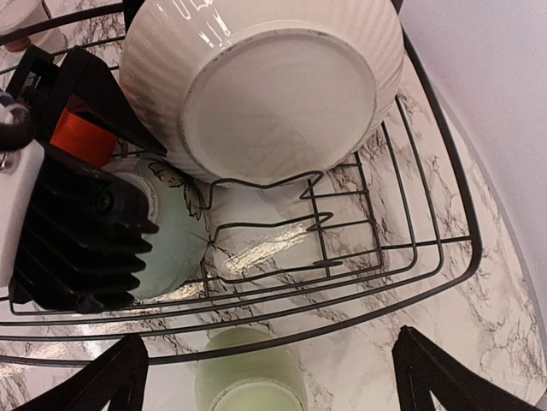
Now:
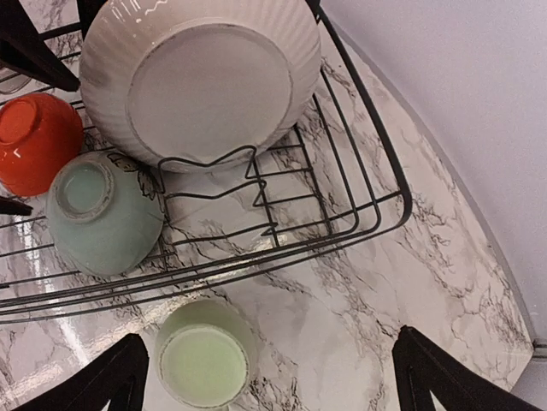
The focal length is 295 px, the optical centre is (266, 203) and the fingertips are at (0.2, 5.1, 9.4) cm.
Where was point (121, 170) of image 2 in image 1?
[166, 186]
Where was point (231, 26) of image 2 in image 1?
[321, 35]
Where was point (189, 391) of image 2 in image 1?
out of view
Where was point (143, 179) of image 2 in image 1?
[189, 195]
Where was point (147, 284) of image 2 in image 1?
[184, 309]
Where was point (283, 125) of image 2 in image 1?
[355, 148]
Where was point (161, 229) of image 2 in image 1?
[204, 250]
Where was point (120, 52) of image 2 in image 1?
[178, 51]
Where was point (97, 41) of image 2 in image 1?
[149, 35]
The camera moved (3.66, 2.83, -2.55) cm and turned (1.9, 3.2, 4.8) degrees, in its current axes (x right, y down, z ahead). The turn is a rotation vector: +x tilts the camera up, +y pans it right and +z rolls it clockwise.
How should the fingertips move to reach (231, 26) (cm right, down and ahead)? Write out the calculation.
In image 1: (321, 35)
Lens distortion: too large to triangulate
Estimated depth ~ 16.6 cm
Right of the camera ~ -2.3 cm
Down from the camera ~ -11.3 cm
From the fingertips = (right, down, depth) - fingertips = (-2.3, -11.3, 16.6) - (0.2, 5.1, 9.4) = (-2.5, -16.4, 7.2) cm
Is that point where the fingertips would close? no
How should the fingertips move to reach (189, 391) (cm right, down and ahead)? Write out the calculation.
In image 1: out of view, so can't triangulate
Estimated depth ~ 15.1 cm
Right of the camera ~ -4.8 cm
Down from the camera ~ 11.5 cm
From the fingertips = (right, down, depth) - fingertips = (-4.8, 11.5, 15.1) - (0.2, 5.1, 9.4) = (-5.0, 6.4, 5.7) cm
Is that point where the fingertips would close? no
